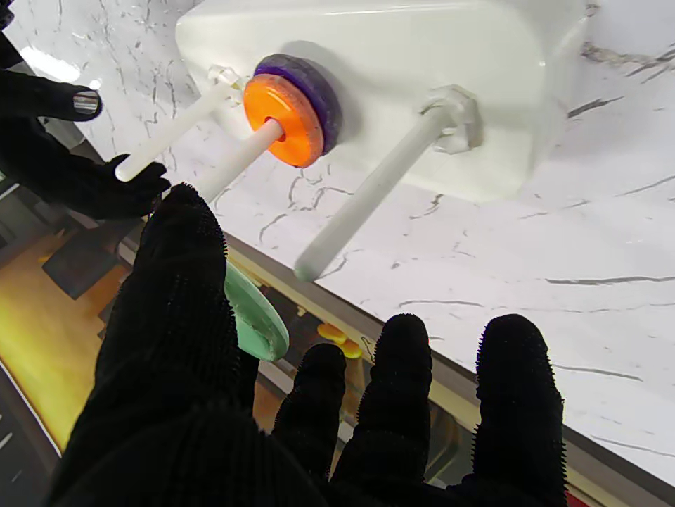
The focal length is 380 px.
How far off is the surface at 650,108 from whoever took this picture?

About 0.151 m

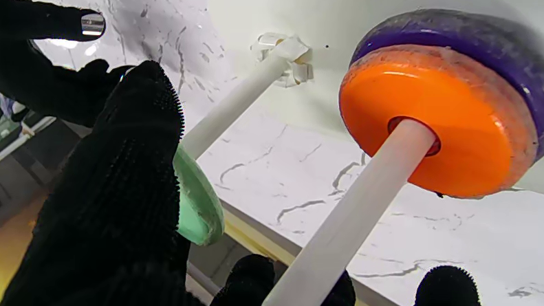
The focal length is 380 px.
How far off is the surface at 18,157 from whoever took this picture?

About 1.146 m

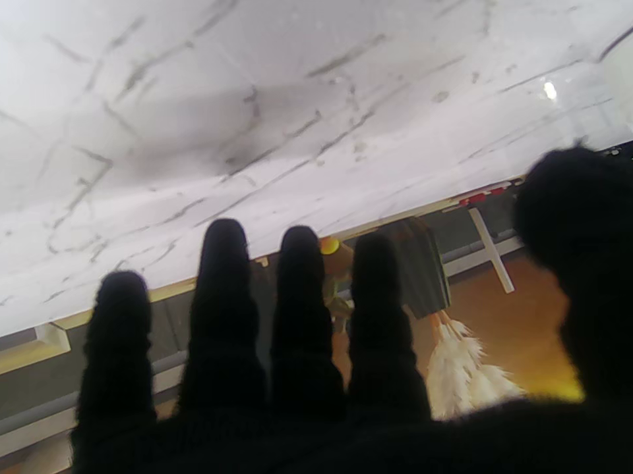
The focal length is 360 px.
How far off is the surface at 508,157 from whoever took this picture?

About 0.313 m

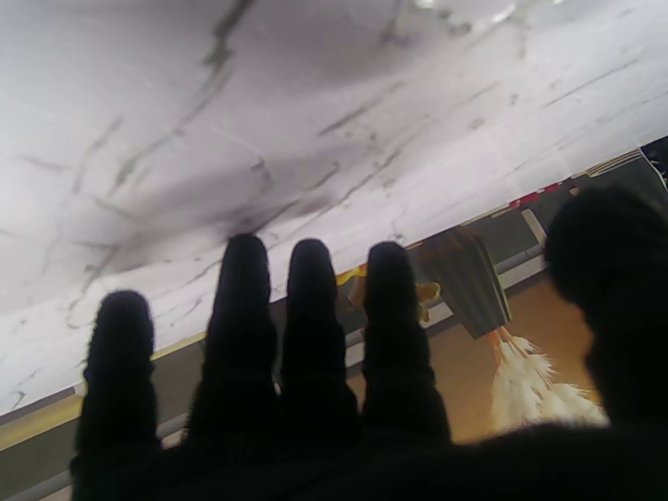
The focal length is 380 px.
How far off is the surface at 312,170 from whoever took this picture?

About 0.118 m

